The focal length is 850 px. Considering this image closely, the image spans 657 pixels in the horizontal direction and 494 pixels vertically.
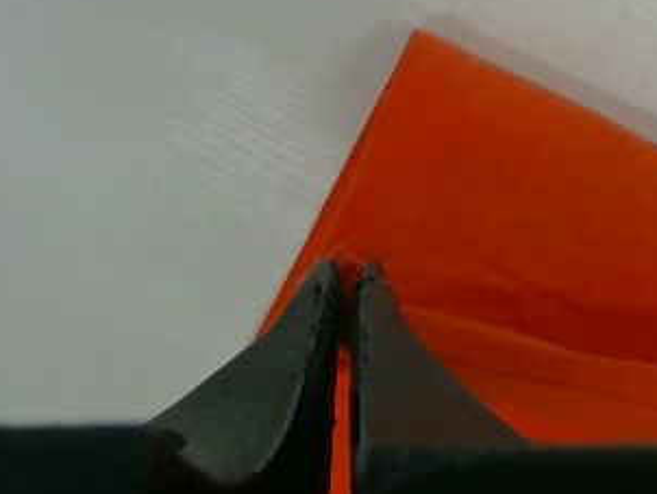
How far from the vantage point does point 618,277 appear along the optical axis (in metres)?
0.227

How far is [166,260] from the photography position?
25.7cm

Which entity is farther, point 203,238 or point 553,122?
point 203,238

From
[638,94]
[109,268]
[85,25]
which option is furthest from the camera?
[109,268]

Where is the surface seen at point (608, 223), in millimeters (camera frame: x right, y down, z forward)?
(75, -6, 224)

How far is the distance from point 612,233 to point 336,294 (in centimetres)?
11.5

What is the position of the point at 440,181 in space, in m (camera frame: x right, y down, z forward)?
(0.031, -0.018, 0.231)

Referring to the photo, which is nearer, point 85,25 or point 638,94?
point 638,94

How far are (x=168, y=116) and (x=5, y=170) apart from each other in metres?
0.055

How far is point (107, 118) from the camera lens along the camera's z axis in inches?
9.68

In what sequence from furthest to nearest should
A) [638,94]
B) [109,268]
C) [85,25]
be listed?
[109,268] → [85,25] → [638,94]

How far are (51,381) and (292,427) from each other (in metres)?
0.213

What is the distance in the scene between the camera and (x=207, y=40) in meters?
0.233

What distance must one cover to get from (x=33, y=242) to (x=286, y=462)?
0.684 feet

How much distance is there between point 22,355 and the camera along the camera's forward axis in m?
0.278

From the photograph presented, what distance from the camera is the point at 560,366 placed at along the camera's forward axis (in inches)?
8.71

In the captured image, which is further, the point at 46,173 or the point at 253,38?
the point at 46,173

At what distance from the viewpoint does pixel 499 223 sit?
0.755ft

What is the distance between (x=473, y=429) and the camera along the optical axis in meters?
0.083

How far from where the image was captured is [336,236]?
0.242 metres

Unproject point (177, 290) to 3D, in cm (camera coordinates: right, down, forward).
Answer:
(-4.5, 1.3, 26.0)

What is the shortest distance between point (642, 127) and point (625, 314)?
5.2 cm

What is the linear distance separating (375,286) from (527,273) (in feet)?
0.345
